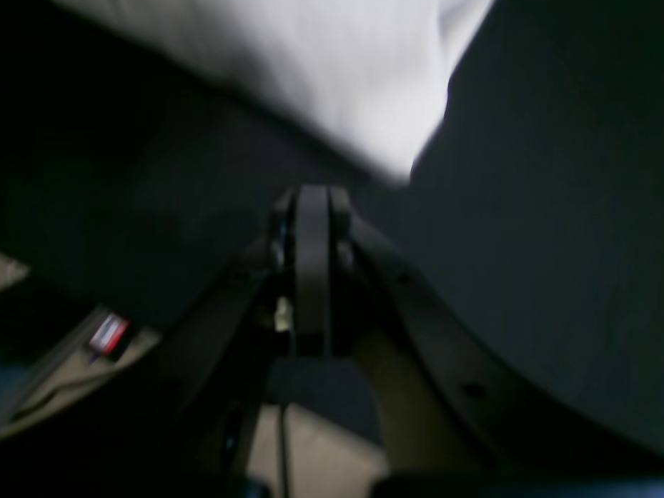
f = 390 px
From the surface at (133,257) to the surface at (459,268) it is 0.17 metres.
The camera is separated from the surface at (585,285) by 0.25 metres.
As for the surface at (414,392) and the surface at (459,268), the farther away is the surface at (459,268).
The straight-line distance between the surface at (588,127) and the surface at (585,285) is 0.09 metres.
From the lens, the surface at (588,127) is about 0.22 metres away.
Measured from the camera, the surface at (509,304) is 0.24 metres away.
